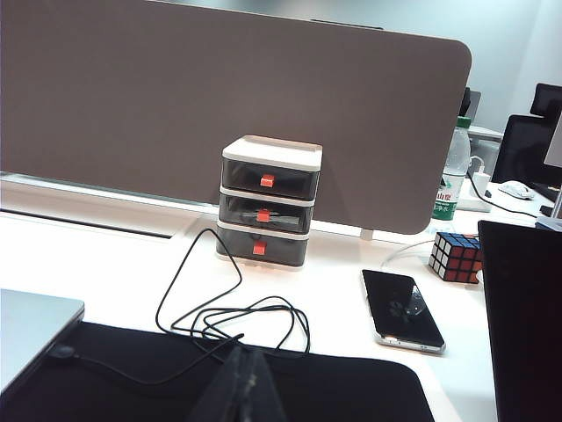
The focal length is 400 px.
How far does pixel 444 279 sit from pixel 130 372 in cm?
46.0

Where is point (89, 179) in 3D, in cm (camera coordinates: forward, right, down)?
(74.0, -36.3, -5.5)

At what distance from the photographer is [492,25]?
12.953 feet

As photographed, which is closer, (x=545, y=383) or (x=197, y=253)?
(x=545, y=383)

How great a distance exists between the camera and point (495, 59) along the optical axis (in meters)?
4.061

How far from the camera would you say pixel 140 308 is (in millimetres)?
444

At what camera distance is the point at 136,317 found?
428 mm

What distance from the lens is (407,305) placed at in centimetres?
50.7

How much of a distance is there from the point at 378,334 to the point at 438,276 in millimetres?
229

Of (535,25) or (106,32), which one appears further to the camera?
(535,25)

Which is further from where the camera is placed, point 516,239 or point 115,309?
point 115,309

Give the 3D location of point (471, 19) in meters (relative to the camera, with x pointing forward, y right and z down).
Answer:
(3.929, 1.822, -1.859)

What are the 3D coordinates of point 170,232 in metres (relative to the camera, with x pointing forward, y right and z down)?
(0.643, -0.185, 0.037)

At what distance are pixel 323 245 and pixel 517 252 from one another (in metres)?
0.342

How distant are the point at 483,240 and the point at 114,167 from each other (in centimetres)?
61.4

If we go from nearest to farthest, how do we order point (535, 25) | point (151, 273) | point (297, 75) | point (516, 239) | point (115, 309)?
point (516, 239) < point (115, 309) < point (151, 273) < point (297, 75) < point (535, 25)

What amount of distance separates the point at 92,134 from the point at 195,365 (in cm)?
51.0

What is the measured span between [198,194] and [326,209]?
23.3cm

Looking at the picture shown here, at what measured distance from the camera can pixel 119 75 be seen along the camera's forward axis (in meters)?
0.667

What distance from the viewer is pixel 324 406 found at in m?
0.340

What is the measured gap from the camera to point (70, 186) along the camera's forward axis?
0.783m

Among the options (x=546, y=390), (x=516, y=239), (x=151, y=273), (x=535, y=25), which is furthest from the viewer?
(x=535, y=25)

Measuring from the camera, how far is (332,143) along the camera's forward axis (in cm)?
67.4
